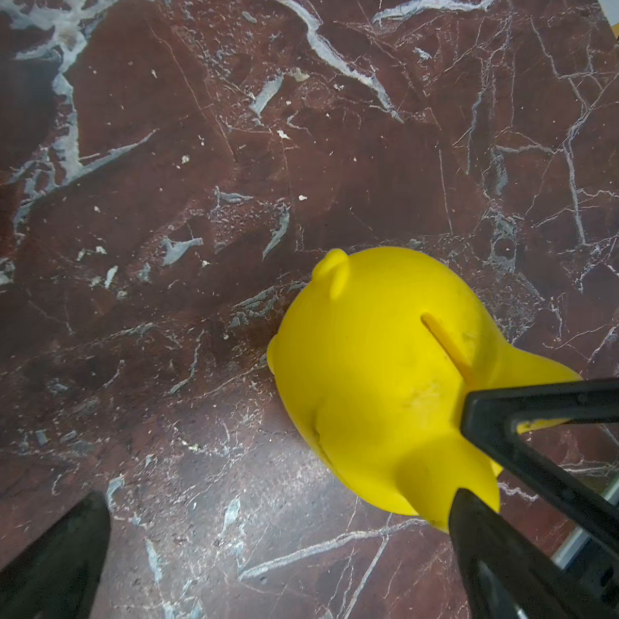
Does the hand have to go higher or lower in its camera image to point at the yellow piggy bank at (x=387, y=342)? Reply in plain English.
Answer:
Up.
From the fingertips, how far forward (along the gripper axis) is the yellow piggy bank at (x=387, y=342)? Reply in plain English.
Answer:
Around 0.044 meters to go.
side-to-side offset of the yellow piggy bank at (x=387, y=342) from fingertips
Reply in plain English.
Answer:
For the yellow piggy bank at (x=387, y=342): 0.040 meters right.
